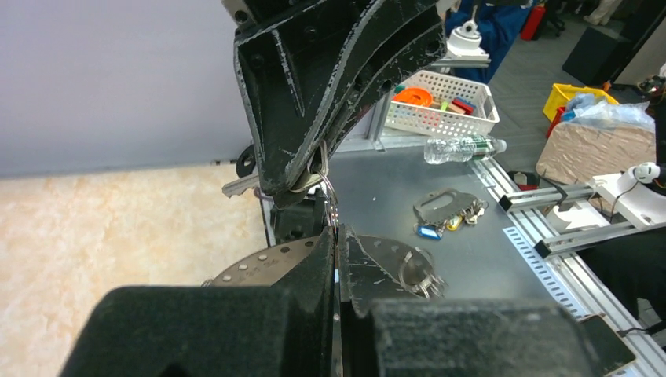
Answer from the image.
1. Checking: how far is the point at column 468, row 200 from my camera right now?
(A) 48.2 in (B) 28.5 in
(B) 28.5 in
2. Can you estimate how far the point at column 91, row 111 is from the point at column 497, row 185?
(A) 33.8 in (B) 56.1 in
(A) 33.8 in
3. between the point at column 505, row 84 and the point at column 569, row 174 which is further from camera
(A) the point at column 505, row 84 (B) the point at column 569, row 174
(A) the point at column 505, row 84
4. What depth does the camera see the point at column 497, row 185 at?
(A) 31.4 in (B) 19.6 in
(A) 31.4 in
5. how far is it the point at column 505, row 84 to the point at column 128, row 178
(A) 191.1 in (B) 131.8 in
(B) 131.8 in
